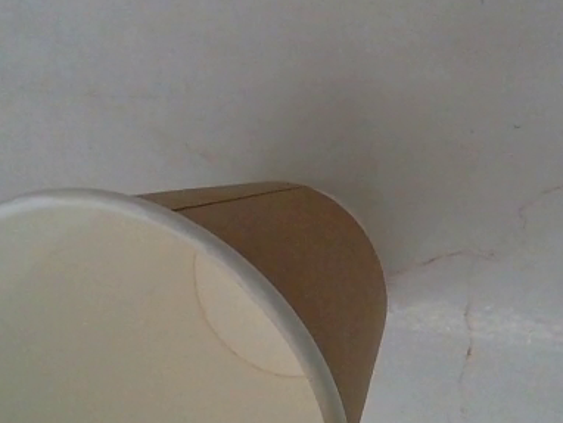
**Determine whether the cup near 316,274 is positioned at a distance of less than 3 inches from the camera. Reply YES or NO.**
NO

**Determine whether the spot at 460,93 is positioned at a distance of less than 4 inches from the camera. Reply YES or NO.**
NO

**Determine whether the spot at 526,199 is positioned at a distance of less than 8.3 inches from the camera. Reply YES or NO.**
YES

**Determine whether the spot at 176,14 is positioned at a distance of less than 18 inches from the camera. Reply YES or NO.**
YES

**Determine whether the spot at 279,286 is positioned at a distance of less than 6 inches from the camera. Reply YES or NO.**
YES

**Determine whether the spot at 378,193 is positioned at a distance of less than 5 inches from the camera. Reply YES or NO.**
NO

